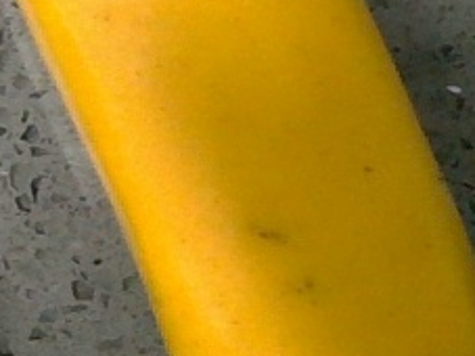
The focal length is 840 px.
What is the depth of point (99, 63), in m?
0.081
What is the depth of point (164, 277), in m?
0.081
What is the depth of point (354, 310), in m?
0.078
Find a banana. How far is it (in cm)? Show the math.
Location: (218, 132)
Endpoints: (85, 141), (380, 35)
Apparent size = sqrt((380 - 85)**2 + (141 - 35)**2) = 313 px
True size ~ 3.2 cm
Distance = focal length * true size / apparent size = 840 * 3.2 / 313 = 8.6 cm
